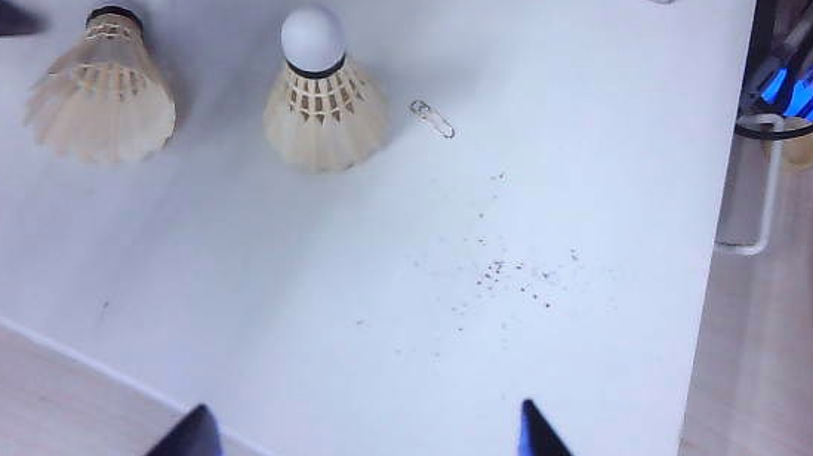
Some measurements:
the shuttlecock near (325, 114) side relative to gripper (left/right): Left.
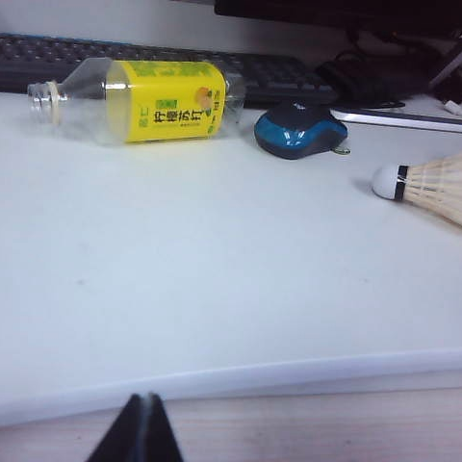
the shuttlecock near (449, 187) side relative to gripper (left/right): Right.
